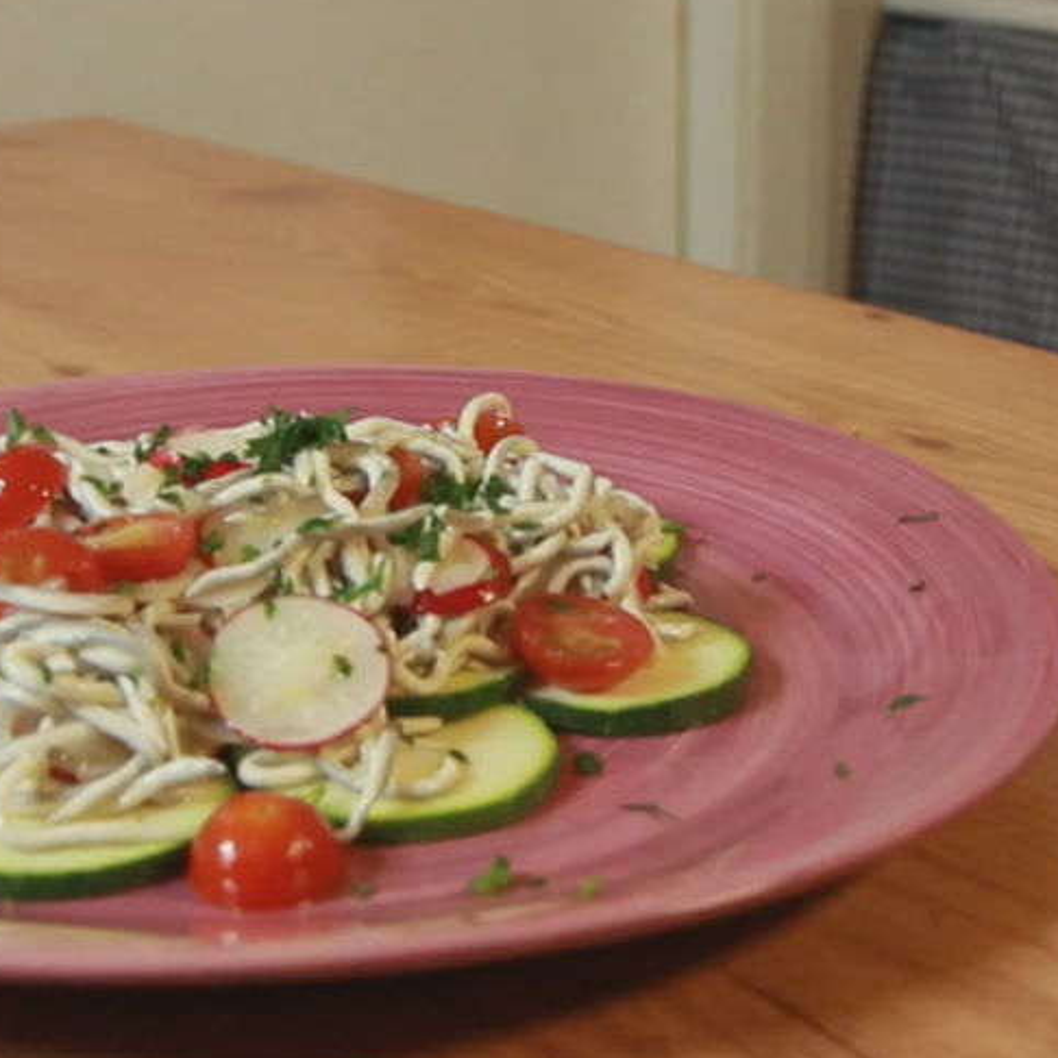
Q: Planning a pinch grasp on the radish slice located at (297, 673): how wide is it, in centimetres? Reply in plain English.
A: Maybe 3.2 cm.
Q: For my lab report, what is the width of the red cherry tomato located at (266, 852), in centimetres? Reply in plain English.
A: It measures about 2.6 cm.
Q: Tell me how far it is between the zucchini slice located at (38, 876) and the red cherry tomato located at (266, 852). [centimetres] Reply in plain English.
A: Approximately 3.9 cm.
